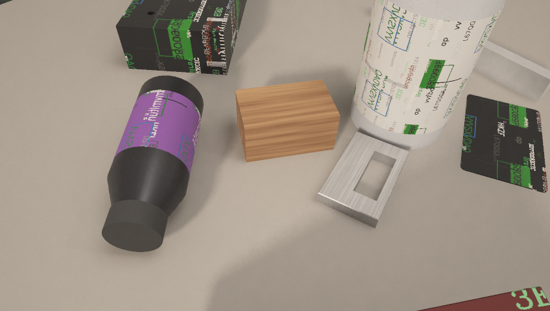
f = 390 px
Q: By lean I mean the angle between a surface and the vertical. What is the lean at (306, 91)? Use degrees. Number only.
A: 90
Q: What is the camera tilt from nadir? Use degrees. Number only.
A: 42
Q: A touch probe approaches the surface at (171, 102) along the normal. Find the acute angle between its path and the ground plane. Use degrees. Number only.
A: 69
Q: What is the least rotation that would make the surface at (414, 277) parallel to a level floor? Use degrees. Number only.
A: 0
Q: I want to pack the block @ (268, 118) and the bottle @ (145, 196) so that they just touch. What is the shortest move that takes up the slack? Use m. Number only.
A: 0.02
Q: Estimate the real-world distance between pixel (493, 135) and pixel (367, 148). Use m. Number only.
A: 0.10
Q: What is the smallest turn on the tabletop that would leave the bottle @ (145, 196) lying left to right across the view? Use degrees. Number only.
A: 89
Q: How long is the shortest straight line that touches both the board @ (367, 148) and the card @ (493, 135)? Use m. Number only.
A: 0.04
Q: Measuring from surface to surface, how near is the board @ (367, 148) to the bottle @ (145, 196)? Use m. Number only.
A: 0.08
